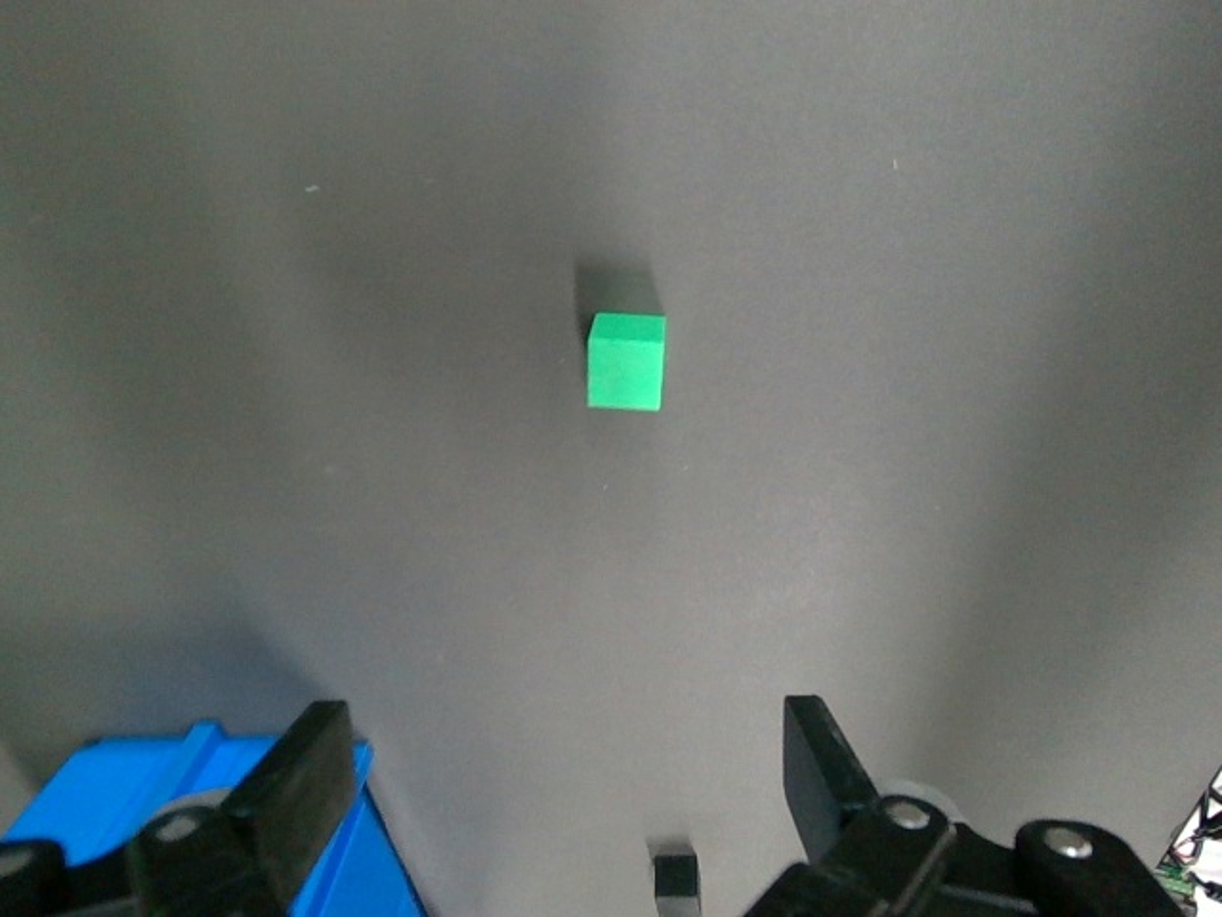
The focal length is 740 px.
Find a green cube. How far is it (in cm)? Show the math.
Position in the image: (625, 354)
Edges: (627, 314), (627, 409)
Size in pixels = 409 − 314 = 95 px
Actual size ≈ 4.7 cm
Depth = focal length × actual size ÷ size in pixels = 740 × 4.7 ÷ 95 = 36.6 cm
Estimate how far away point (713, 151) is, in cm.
32.4
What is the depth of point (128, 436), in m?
0.43
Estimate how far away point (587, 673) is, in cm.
50.7
